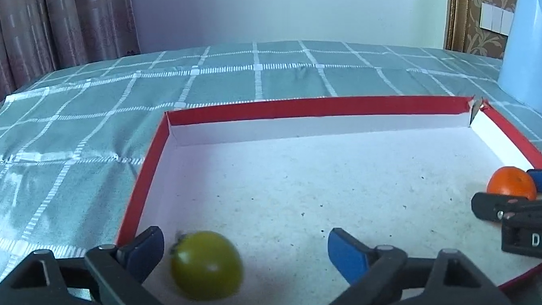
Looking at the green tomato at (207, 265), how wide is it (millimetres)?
Something like 34 millimetres.
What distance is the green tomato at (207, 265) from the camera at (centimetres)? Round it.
The camera is 13 centimetres from the green tomato at (207, 265).
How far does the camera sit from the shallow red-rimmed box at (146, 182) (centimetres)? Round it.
It's 18 centimetres away.
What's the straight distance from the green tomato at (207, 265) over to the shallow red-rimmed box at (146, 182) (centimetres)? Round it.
roughly 8 centimetres
